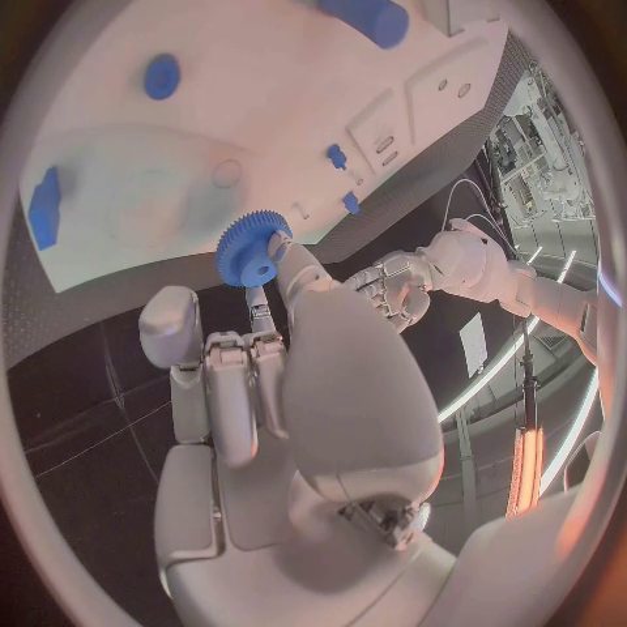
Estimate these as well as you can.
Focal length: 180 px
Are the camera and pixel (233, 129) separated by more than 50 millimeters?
yep
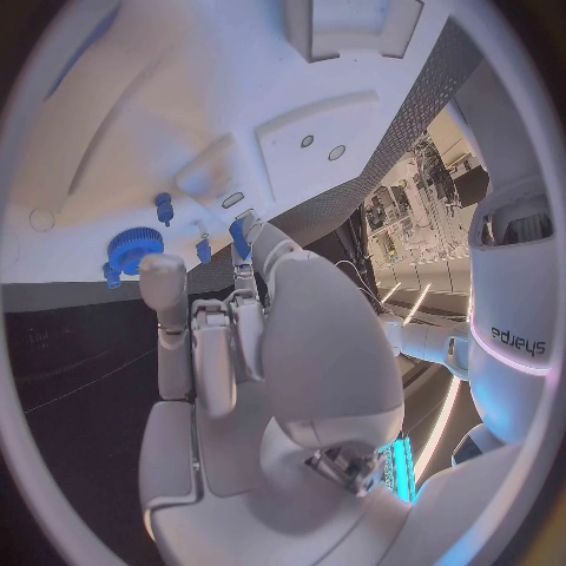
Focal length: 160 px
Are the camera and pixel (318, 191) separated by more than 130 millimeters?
yep
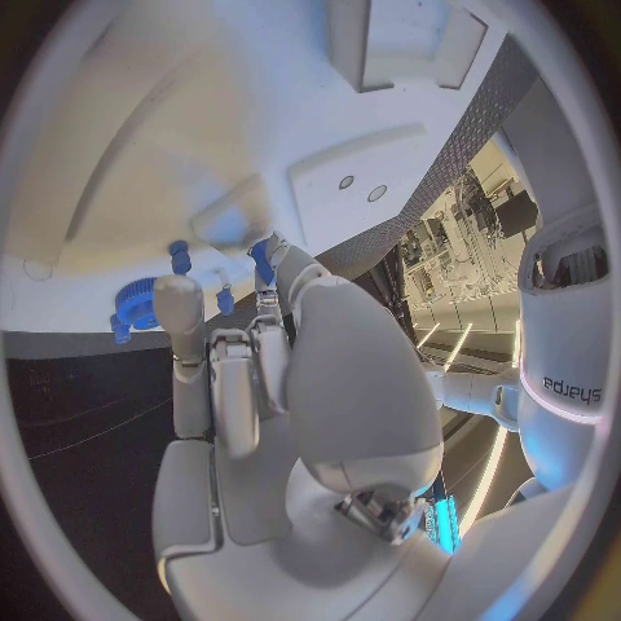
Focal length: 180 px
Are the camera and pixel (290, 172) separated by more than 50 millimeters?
yep
